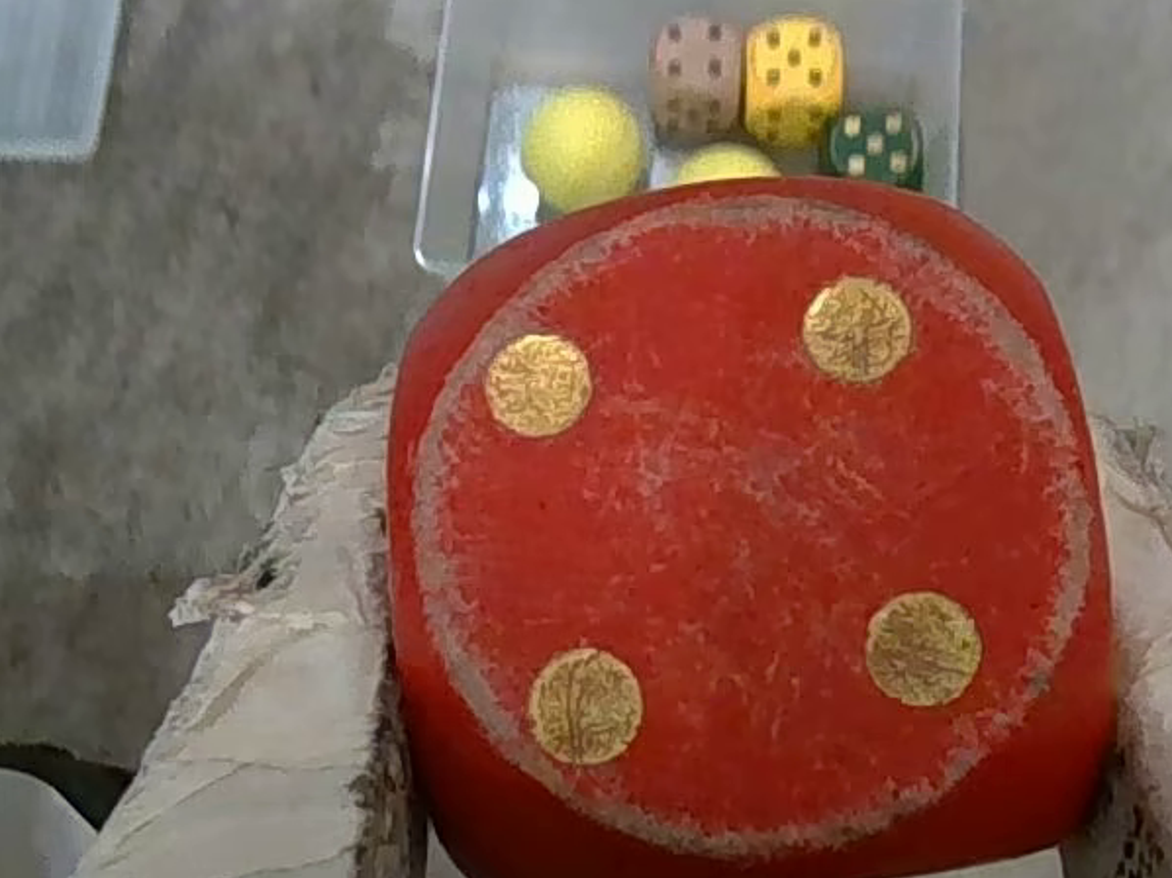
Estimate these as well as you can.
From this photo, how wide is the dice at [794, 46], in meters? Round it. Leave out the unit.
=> 0.05
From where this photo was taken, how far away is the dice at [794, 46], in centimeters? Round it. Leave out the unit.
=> 66
